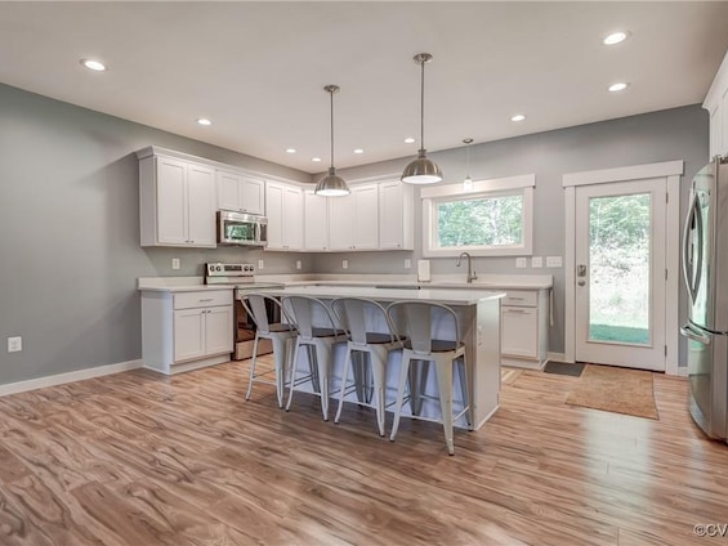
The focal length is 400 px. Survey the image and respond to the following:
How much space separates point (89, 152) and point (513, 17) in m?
4.01

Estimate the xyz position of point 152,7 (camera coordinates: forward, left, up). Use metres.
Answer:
(2.41, 1.28, 1.61)

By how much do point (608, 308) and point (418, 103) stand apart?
3.00 metres

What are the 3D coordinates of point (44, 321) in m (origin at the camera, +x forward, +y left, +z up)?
(3.69, 2.97, -0.45)

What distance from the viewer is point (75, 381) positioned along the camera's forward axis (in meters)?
3.87

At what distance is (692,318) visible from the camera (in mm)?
2867

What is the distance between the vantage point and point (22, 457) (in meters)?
2.35

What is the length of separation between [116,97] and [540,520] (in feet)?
14.9

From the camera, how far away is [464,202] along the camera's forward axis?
17.6 ft

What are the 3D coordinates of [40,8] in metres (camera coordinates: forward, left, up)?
(2.43, 1.98, 1.62)

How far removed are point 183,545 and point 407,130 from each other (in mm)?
4266

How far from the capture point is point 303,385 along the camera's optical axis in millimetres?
3587

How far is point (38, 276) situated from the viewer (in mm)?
3649

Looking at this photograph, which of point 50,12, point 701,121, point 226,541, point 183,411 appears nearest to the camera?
point 226,541

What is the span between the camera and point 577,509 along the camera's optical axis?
1.84m

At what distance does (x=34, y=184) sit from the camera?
143 inches

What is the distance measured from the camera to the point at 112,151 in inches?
164

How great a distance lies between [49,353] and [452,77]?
4417 mm

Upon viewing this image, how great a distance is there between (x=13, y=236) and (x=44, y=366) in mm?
1218

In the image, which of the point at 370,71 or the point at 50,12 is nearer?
the point at 50,12

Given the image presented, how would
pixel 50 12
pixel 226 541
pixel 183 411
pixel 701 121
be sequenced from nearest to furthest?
1. pixel 226 541
2. pixel 50 12
3. pixel 183 411
4. pixel 701 121

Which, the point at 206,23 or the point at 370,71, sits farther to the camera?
the point at 370,71
